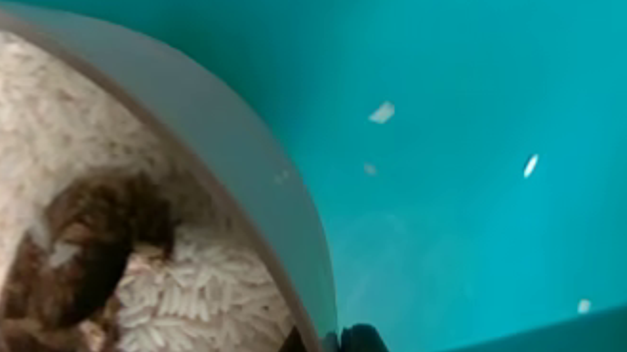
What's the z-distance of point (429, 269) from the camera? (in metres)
0.19 m

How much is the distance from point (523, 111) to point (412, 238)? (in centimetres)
5 cm

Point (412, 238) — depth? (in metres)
0.19 m

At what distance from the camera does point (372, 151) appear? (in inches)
7 in

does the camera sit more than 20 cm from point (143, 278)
no

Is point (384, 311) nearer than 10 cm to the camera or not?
no

